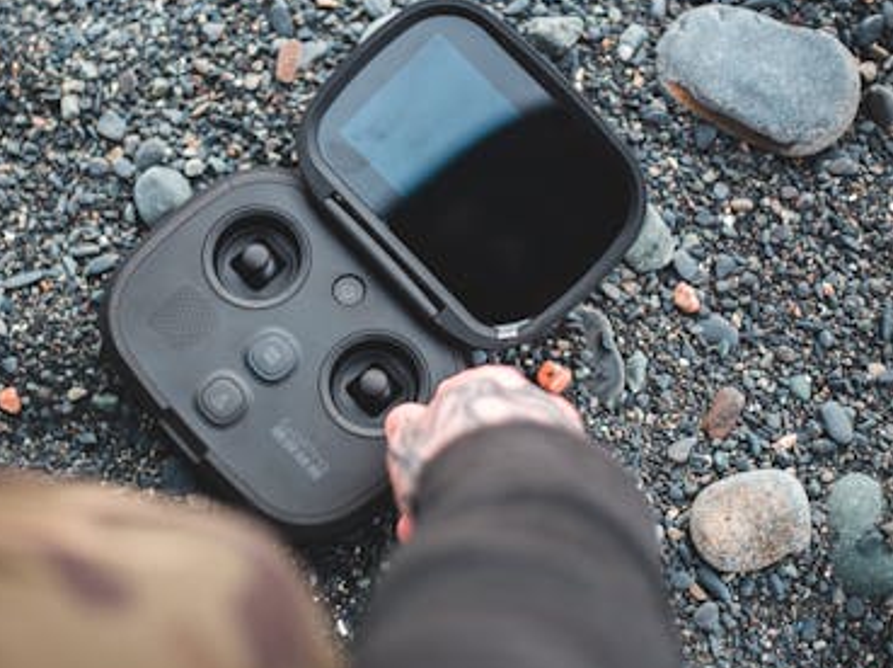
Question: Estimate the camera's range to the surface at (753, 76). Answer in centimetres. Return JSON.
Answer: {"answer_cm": 91.5}

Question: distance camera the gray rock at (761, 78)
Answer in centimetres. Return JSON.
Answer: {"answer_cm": 91.4}

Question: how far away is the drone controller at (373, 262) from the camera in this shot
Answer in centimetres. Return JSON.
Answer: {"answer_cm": 86.7}

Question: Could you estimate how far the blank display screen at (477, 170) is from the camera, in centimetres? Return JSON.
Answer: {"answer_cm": 86.0}

